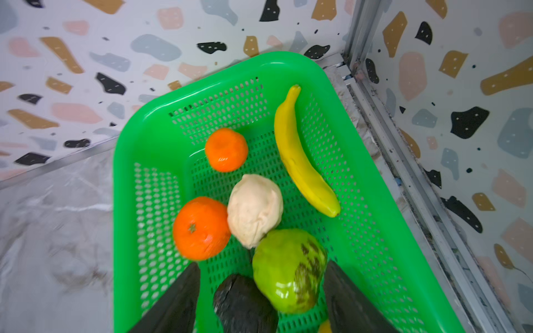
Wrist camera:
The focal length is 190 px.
TCP-closest the green basket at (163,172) or the yellow fruit at (311,185) ... The yellow fruit
the green fruit at (289,261) left or right of hand ... Right
fingertip advance needed to reach the green fruit at (289,261) ... 5 centimeters
